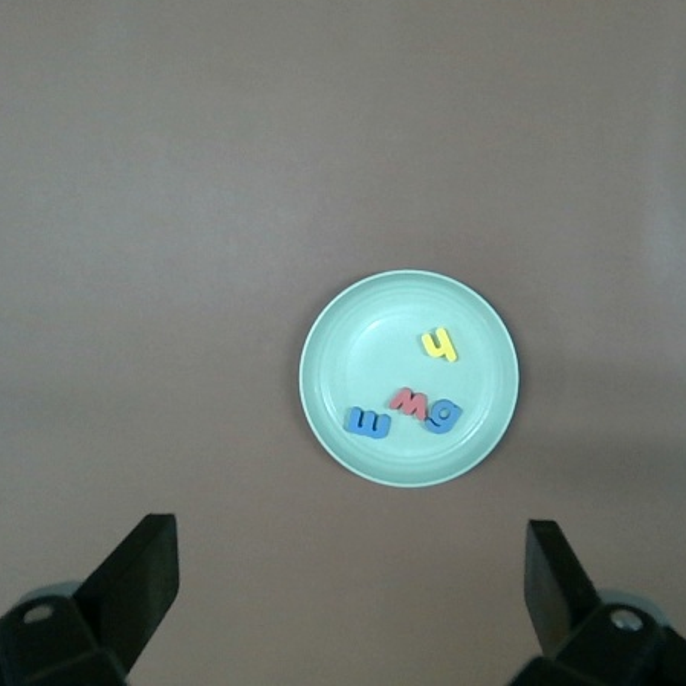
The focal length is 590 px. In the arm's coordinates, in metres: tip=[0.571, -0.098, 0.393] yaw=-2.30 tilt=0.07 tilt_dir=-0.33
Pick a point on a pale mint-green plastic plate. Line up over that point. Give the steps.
Pale mint-green plastic plate: pixel (365, 353)
Spot straight below the gripper: (391, 382)
Error right in the picture ≈ -0.024 m
Error up in the picture ≈ 0.027 m
Picture right, in the arm's axes = (cos(yaw), sin(yaw)) = (cos(-2.30), sin(-2.30)) = (-0.666, -0.746)
Picture up, in the arm's axes = (-sin(yaw), cos(yaw)) = (0.746, -0.666)
Move = error right × picture right + error up × picture up = -0.024 × (-0.666, -0.746) + 0.027 × (0.746, -0.666) = (0.036, 0.000) m
Goal = tip + move = (0.571, -0.098) + (0.036, 0.000) = (0.607, -0.098) m
Distance to move = √(0.036² + 0.000²) = 0.036 m
Lined up before the move (within 0.02 m)? 0.036 ≥ 0.02, so no
